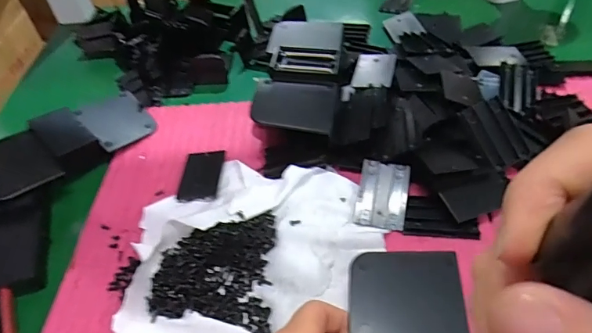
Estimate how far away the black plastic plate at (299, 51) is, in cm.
42.9
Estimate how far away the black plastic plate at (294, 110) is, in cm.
38.6
